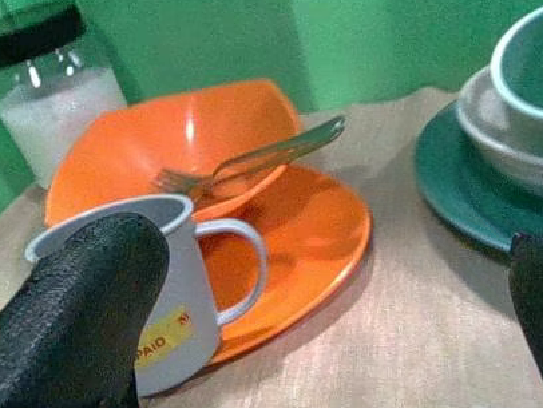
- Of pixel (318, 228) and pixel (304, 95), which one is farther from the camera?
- Pixel (304, 95)
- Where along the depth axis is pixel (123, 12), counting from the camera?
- 49.5 centimeters
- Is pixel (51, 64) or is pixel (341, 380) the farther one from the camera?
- Pixel (51, 64)
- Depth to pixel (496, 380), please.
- 24.1 centimeters
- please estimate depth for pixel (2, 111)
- 46.6 centimeters
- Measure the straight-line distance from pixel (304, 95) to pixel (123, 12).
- 18.0 centimeters
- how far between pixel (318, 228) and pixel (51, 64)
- 26.6 centimeters
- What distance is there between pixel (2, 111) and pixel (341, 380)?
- 36.9 centimeters
